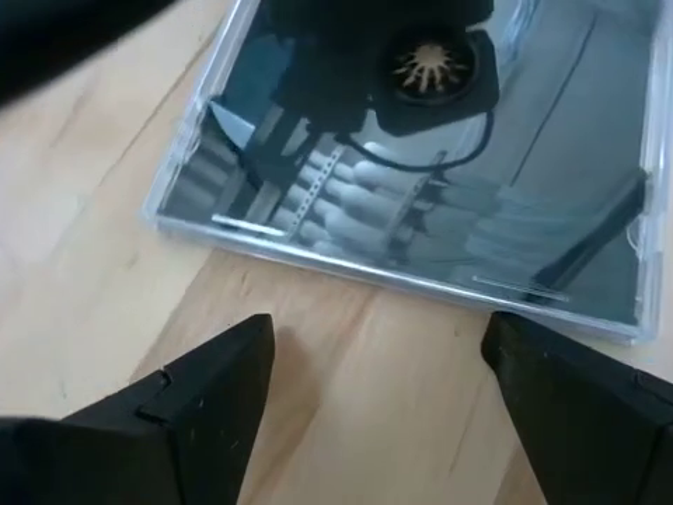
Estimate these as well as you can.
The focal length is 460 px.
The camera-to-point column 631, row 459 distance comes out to 61 millimetres.
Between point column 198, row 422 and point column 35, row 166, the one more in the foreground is point column 198, row 422.
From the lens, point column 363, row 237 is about 118 millimetres away.
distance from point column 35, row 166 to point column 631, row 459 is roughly 144 millimetres
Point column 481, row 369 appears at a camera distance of 109 millimetres.
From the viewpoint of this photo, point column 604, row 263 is 112 millimetres away.
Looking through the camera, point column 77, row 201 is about 120 millimetres away.
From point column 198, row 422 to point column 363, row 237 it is 65 millimetres.
